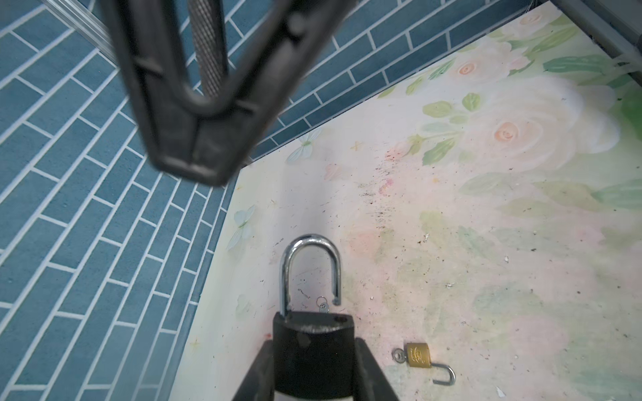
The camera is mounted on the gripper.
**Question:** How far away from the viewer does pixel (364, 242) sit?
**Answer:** 335 millimeters from the camera.

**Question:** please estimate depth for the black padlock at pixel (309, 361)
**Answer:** 84 millimeters or so.

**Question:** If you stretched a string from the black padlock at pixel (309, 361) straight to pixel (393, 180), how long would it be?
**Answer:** Estimated: 316 millimeters.

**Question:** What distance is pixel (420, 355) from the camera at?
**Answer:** Its depth is about 229 millimeters.

